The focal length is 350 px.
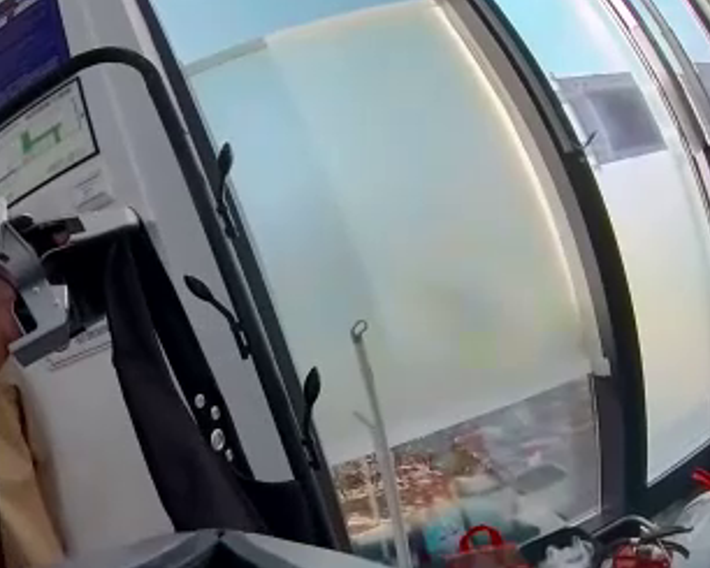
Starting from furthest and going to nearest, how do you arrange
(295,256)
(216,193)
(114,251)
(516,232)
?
(516,232), (295,256), (216,193), (114,251)

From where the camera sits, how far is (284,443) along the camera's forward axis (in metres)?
0.36

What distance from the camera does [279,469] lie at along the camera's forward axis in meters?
0.54

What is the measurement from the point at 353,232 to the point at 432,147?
1.163ft

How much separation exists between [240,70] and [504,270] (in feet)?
3.19

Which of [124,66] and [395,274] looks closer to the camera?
[124,66]

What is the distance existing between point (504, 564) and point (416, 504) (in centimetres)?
44.4

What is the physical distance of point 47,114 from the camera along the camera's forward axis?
21.42 inches

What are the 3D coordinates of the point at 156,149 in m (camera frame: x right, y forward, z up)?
(-0.342, 0.576, 0.266)

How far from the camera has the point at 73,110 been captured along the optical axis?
554mm

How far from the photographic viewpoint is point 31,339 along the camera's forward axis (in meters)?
0.21

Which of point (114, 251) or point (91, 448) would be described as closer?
point (114, 251)

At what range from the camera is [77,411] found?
20.31 inches

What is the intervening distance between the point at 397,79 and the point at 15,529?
149.0 centimetres

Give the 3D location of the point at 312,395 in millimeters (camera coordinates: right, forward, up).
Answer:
(-44, 377, -122)

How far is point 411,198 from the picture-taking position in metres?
1.04

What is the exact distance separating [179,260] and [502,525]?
140.4cm

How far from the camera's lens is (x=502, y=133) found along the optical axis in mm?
1114

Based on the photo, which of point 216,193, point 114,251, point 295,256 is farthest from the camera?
point 295,256

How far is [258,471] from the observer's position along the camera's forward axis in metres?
0.54

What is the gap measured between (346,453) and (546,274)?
78.7cm

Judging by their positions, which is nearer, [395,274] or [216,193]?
[216,193]

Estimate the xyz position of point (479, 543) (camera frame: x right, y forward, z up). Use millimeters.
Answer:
(382, 814, -658)
